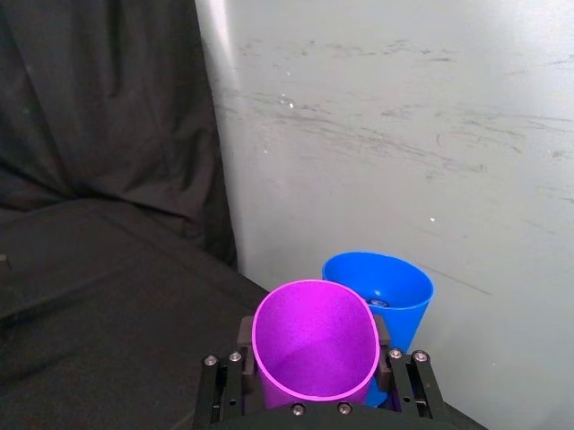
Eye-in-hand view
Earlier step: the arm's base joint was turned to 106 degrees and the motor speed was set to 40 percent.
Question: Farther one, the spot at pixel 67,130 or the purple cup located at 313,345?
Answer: The spot at pixel 67,130

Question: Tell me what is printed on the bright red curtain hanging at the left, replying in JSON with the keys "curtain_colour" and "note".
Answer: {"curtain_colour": "black", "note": "The hanging cloth at the left is black, not red, and no print is visible on it."}

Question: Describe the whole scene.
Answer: A gripper at the bottom of the view has a purple cup between its fingers, with a blue cup just behind it to the right. Black cloth hangs at the left and covers the surface below. A scuffed grey panel fills the right side of the background.

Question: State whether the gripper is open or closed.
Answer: Partly open, around a cup

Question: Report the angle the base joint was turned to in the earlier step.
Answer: 106 degrees

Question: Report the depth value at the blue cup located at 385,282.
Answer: 29.1cm

